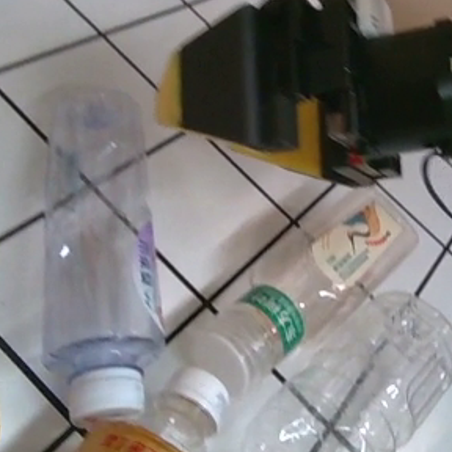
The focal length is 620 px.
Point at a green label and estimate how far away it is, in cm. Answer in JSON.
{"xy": [267, 300], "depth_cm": 32.8}
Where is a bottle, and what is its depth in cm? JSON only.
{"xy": [102, 331], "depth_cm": 27.4}
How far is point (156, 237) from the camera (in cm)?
37.7
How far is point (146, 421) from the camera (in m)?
0.263
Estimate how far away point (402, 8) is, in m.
0.708
